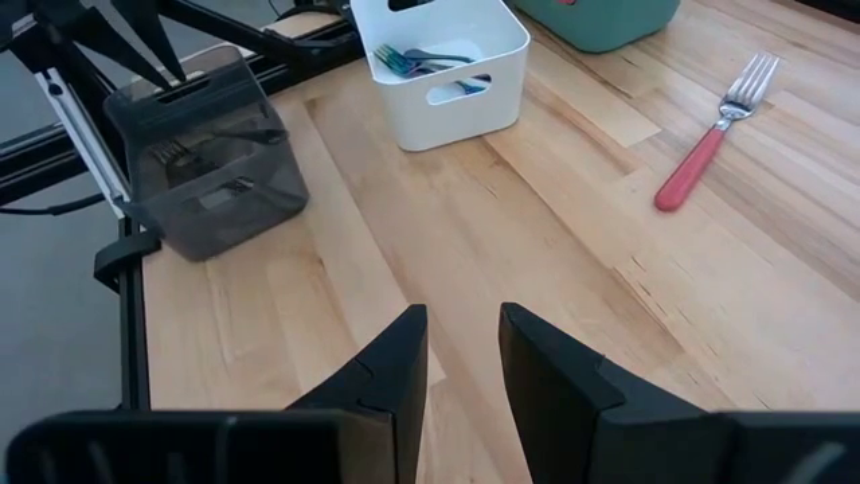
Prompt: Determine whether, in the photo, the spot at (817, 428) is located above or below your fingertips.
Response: Below.

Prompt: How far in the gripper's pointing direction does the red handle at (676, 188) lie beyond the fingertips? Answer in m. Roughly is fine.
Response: About 0.24 m.

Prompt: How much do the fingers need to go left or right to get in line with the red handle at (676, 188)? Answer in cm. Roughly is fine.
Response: 18 cm right.

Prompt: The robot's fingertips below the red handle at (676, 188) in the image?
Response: Yes.

